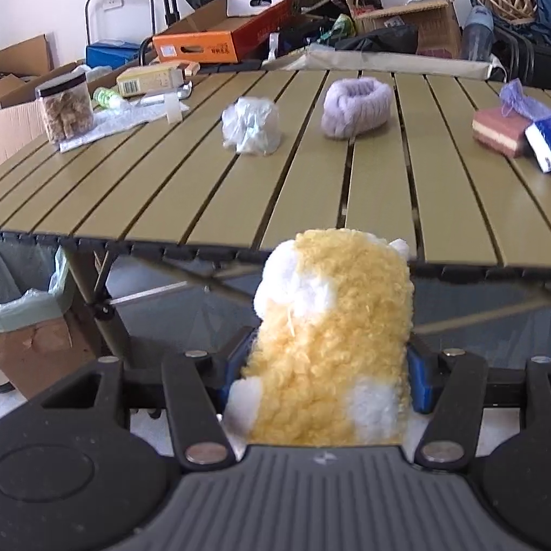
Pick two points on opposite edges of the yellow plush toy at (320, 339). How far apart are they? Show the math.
Real span ≈ 4.6 cm
Endpoints: (254, 339), (408, 341)
Apparent span = √((408 - 254)² + (341 - 339)²) = 154 px
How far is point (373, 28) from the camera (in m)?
0.853
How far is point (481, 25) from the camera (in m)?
0.792
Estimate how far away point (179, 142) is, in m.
0.468
